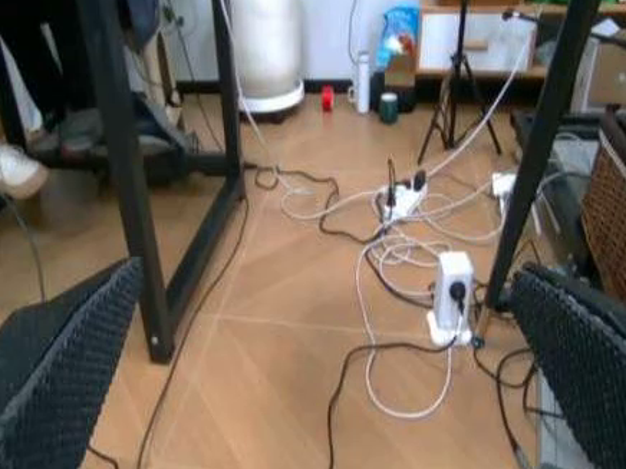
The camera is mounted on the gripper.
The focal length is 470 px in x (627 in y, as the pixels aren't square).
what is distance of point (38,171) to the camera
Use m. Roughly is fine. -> Close to 1.34 m.
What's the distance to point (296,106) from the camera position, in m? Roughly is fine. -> The depth is 2.45 m.
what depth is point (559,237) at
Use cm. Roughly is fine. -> 136 cm, roughly.
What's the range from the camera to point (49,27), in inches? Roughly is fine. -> About 65 in from the camera.
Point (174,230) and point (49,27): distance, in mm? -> I get 729 mm.
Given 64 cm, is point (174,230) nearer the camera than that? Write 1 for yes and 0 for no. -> 0
